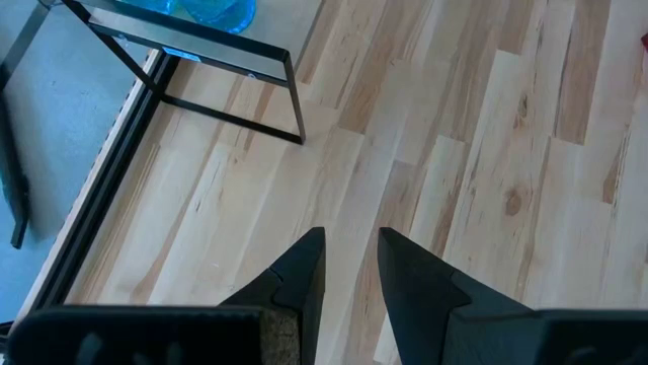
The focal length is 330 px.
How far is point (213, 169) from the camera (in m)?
0.415
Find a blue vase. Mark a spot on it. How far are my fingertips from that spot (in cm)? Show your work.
Where the fingertips would meet: at (356, 242), depth ≈ 11.0 cm
Blue vase: at (226, 15), depth ≈ 26.7 cm
Ahead = object depth - fingertip depth = 26.7 - 11.0 = 15.7 cm
Right of the fingertips ≈ -9.2 cm
Down from the fingertips ≈ -15.8 cm
Distance = sqrt(ahead^2 + right^2 + down^2) = sqrt(15.7^2 + (-9.2)^2 + (-15.8)^2) = 24.1 cm
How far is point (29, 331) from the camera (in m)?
0.035
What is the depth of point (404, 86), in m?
0.432
